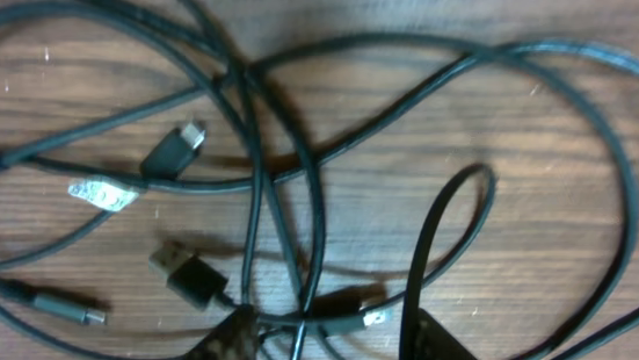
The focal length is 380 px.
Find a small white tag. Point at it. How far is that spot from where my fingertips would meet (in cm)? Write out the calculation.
Where the fingertips would meet: at (331, 325), depth ≈ 9.5 cm
Small white tag: at (110, 195), depth ≈ 13.9 cm
Ahead = object depth - fingertip depth = 13.9 - 9.5 = 4.4 cm
Right of the fingertips ≈ -8.2 cm
Down from the fingertips ≈ -3.2 cm
Distance = √(ahead² + right² + down²) = √(4.4² + (-8.2)² + (-3.2)²) = 9.8 cm
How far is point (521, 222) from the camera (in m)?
0.154
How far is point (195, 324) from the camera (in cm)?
16.9
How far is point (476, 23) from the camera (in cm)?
12.6
